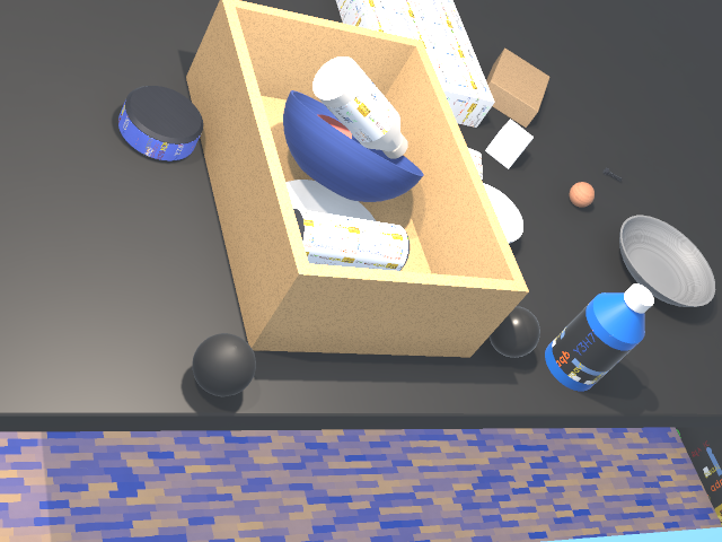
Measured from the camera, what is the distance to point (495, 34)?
1.610 m

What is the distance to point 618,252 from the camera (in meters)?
1.387

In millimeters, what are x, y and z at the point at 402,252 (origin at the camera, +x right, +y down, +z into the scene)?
(43, -19, 1080)

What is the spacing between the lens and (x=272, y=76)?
1.231 metres

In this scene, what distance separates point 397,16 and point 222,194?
45.9 cm

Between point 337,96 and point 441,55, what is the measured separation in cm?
34.8

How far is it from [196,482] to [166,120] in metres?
0.840

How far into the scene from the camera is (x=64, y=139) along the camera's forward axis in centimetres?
107.0

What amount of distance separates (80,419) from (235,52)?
42.0cm

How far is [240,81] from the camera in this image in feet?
3.516

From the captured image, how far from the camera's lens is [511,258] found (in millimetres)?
1075

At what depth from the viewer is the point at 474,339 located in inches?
43.41

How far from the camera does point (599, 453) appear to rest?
88.03 inches

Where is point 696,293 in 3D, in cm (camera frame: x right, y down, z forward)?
(44.9, 2.9, 138.0)

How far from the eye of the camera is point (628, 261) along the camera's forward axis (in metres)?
1.326

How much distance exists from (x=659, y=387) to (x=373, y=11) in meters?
0.613

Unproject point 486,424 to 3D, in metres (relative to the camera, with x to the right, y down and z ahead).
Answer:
(0.134, 0.163, 1.107)

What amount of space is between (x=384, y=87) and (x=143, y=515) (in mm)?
823
